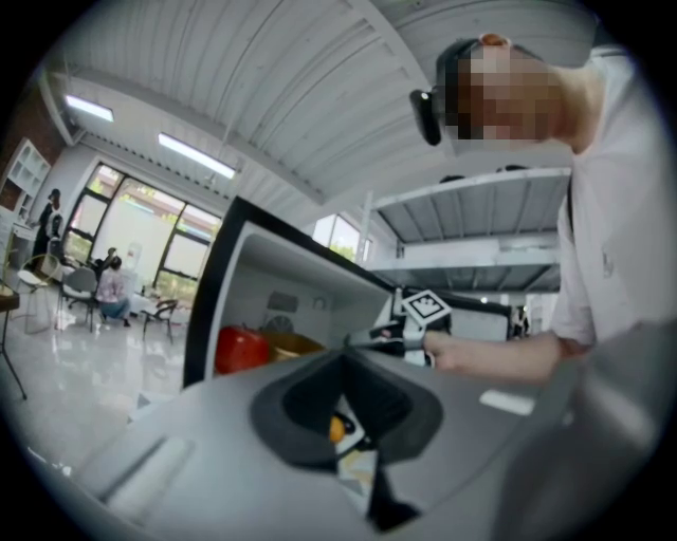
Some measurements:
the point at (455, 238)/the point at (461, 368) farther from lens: point at (455, 238)
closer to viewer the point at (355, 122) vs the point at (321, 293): point at (321, 293)
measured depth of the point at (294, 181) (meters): 2.1
